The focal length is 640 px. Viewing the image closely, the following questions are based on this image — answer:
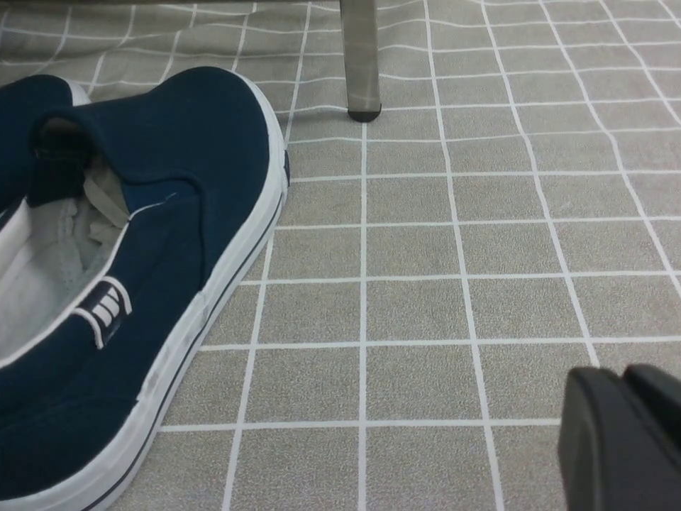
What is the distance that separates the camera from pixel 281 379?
0.27 meters

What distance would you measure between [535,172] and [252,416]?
200 millimetres

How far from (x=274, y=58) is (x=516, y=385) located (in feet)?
1.05

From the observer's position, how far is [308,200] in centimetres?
35.4

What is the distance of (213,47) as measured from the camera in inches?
19.68

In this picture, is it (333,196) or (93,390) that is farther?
(333,196)

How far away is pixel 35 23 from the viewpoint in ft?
1.75

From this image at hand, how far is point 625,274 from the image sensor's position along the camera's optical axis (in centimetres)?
28.8

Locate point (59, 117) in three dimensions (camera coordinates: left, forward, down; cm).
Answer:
(11.7, 27.5, -5.8)

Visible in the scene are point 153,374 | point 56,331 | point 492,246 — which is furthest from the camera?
point 492,246

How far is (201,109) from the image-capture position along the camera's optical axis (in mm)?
330

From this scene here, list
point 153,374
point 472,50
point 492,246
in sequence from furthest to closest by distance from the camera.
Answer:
point 472,50
point 492,246
point 153,374

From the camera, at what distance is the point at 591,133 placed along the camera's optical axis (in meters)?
0.37

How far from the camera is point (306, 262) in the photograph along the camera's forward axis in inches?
12.52

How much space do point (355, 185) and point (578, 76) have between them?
173 mm

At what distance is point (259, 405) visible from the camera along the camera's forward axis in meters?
0.26

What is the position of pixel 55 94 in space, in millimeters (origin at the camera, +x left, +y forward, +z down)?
(161, 372, -91)

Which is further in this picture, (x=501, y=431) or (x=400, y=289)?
(x=400, y=289)

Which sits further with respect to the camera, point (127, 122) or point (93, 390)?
point (127, 122)

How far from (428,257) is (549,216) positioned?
0.07 meters

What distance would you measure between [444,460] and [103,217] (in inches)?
7.75

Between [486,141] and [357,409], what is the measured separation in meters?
0.19

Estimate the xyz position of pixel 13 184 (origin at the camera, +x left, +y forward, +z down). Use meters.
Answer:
(0.160, 0.322, -0.035)
